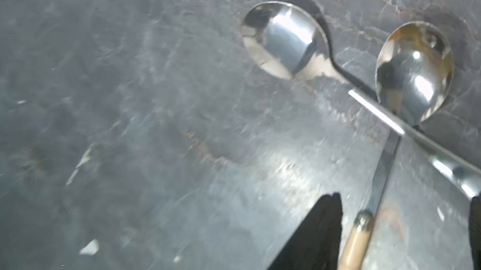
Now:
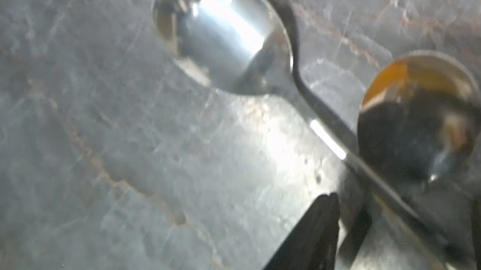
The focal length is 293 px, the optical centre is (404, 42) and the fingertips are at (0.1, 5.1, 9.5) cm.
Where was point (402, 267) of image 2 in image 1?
[421, 176]
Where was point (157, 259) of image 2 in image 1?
[250, 208]
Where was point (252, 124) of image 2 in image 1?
[306, 99]
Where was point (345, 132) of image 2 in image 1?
[369, 92]
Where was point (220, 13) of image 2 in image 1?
[283, 26]
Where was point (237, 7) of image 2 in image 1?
[293, 21]
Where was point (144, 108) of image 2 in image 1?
[233, 103]
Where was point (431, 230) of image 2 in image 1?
[435, 148]
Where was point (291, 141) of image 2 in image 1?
[334, 105]
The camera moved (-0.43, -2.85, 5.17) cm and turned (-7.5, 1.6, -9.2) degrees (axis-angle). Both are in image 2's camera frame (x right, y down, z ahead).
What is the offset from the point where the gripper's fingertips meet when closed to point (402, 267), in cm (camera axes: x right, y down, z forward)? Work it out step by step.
Same point in image 1: (421, 176)
Lens distortion: small
Corrected for the turn = (421, 176) rotated by (7.5, -1.6, 9.2) degrees = (395, 132)
Shift in y = 132 - 267 = -135 px
Pixels from centre = 132 - 42 = 90 px
Depth = (focal length × move down - pixels from centre × move ahead) / shift = (293 × (-2.85) - 90 × 5.17) / (-135) = (-835.05 - 465.3) / (-135) = -1300.35 / (-135) = 9.6 cm
Right of the camera ≈ -0.1 cm
Down from the camera ≈ 6.9 cm
From the fingertips = (right, down, depth) - fingertips = (-0.1, 6.9, 9.6) - (0.1, 5.1, 9.5) = (-0.2, 1.8, 0.1) cm
Would the fingertips close on that exact spot? maybe
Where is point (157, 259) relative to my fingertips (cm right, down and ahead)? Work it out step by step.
Same point in image 1: (250, 208)
Lens distortion: small
Corrected for the turn = (250, 208) rotated by (7.5, -1.6, 9.2) degrees = (228, 137)
Shift in y = 137 - 259 = -122 px
Pixels from centre = 137 - 42 = 95 px
Depth = (focal length × move down - pixels from centre × move ahead) / shift = (293 × (-2.85) - 95 × 5.17) / (-122) = (-835.05 - 491.15) / (-122) = -1326.2 / (-122) = 10.9 cm
Right of the camera ≈ -9.2 cm
Down from the camera ≈ 7.6 cm
From the fingertips = (right, down, depth) - fingertips = (-9.2, 7.6, 10.9) - (0.1, 5.1, 9.5) = (-9.3, 2.5, 1.4) cm
Would the fingertips close on that exact spot? no
